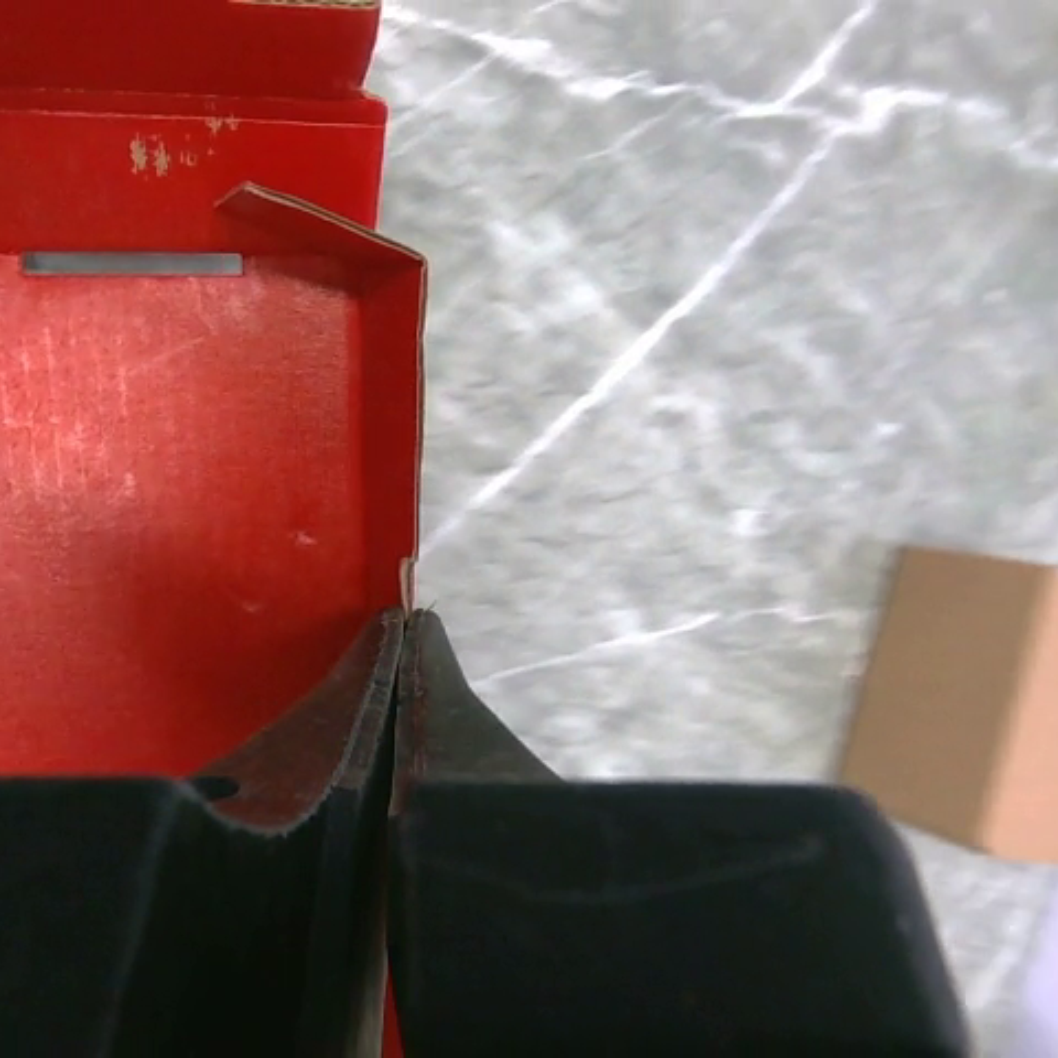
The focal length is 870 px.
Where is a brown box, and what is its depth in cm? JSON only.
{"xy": [988, 726], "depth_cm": 26.9}
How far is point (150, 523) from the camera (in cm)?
14.6
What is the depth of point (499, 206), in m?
0.20
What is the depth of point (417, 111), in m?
0.18
